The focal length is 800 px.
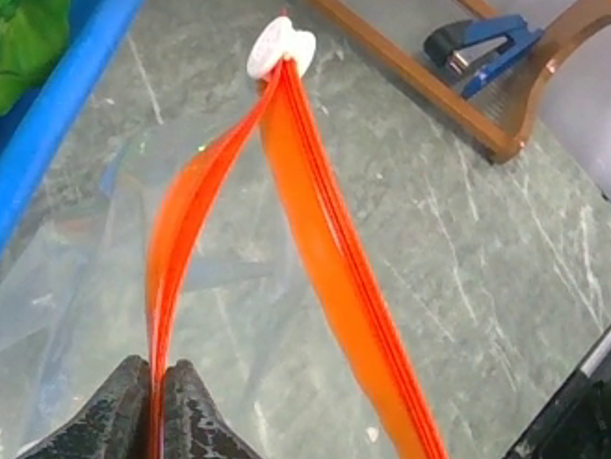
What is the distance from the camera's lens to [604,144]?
86.6 cm

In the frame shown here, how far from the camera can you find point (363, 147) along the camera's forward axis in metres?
0.652

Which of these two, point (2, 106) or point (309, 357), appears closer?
point (2, 106)

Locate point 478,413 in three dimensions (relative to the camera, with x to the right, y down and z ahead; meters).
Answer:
(0.118, 0.128, 0.572)

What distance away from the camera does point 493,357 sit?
0.610 metres

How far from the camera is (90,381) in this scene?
0.418 metres

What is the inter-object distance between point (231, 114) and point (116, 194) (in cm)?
13.0

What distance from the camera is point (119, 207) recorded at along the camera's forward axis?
484 mm

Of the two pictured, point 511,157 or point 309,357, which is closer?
point 309,357

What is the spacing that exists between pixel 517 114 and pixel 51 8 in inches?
18.92

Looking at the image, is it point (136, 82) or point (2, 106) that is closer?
point (2, 106)

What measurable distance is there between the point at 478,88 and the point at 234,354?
1.214 ft

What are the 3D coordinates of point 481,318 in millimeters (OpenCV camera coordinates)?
(130, 68, 626)

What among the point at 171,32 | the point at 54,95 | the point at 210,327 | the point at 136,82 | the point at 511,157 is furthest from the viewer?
the point at 511,157

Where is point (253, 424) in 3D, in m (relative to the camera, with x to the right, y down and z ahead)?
(-0.031, 0.114, 0.462)

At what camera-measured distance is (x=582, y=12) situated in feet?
2.498

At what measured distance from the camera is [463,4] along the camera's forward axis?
818 millimetres

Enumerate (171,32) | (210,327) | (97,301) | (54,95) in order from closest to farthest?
(54,95) → (97,301) → (210,327) → (171,32)

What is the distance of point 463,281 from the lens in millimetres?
637

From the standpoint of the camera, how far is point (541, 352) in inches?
25.48

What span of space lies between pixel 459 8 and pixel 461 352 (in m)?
0.376

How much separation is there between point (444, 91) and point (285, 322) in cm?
29.3

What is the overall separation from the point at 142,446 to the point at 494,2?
794 millimetres
